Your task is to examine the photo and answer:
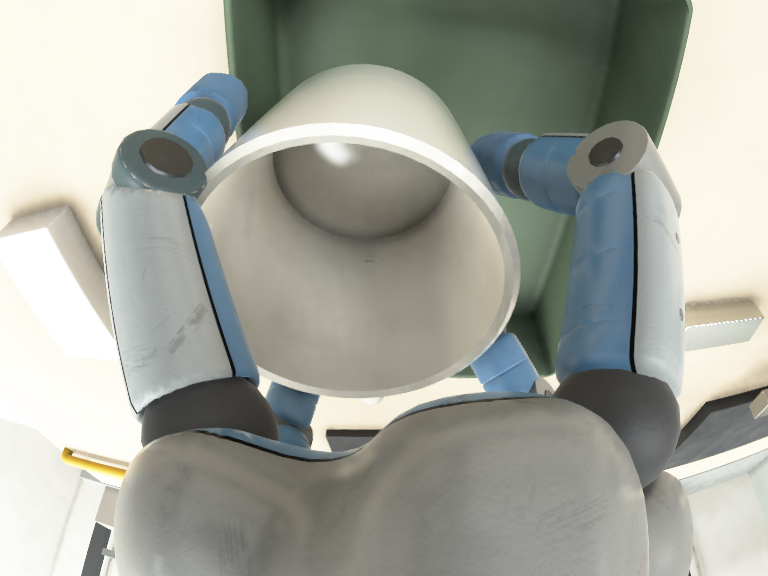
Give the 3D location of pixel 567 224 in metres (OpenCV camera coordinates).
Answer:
(0.128, -0.044, 0.255)

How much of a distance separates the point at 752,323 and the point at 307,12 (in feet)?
1.606

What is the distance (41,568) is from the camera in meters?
1.852

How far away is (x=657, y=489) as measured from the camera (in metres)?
0.047

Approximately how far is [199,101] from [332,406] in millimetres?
380

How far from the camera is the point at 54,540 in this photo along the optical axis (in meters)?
2.127

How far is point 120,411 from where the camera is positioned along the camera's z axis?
0.480 metres

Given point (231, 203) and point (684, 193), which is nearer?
point (231, 203)

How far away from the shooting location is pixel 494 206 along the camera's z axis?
80mm

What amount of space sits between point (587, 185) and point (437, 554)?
72 mm

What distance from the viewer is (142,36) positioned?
0.178 metres

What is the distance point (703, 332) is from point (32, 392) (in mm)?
962

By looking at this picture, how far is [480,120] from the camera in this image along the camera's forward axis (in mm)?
215

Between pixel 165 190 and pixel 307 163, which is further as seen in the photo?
pixel 307 163

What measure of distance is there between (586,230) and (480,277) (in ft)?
0.175

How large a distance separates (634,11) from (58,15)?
353mm

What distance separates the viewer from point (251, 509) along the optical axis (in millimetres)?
38

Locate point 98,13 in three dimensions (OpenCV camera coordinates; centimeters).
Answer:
(-18.1, -17.4, 16.2)

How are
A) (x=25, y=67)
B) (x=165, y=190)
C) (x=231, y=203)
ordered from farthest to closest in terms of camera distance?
1. (x=25, y=67)
2. (x=231, y=203)
3. (x=165, y=190)

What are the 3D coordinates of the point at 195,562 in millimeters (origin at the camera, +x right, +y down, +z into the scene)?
(-20, 29, 32)

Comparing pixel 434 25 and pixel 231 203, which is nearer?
pixel 231 203

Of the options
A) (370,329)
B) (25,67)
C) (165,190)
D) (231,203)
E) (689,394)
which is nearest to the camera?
(165,190)

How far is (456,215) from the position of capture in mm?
152
